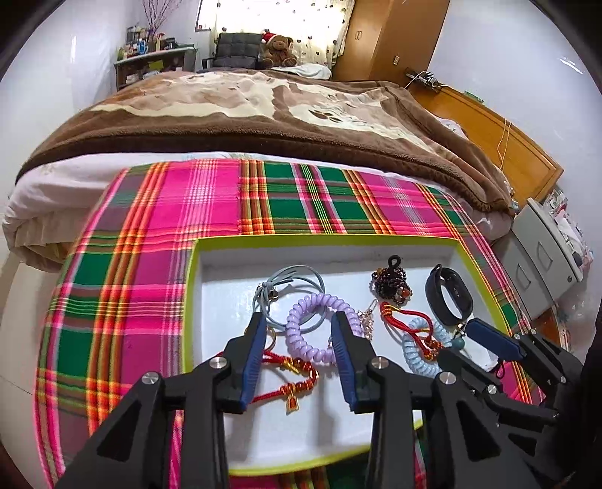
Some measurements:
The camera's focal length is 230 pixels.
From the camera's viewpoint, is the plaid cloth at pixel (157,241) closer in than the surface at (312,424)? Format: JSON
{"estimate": false}
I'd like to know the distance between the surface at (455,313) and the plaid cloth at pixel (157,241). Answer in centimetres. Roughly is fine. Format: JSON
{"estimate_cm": 30}
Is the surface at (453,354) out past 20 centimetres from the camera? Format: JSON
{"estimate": false}
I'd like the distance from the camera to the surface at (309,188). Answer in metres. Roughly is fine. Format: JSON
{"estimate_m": 0.27}
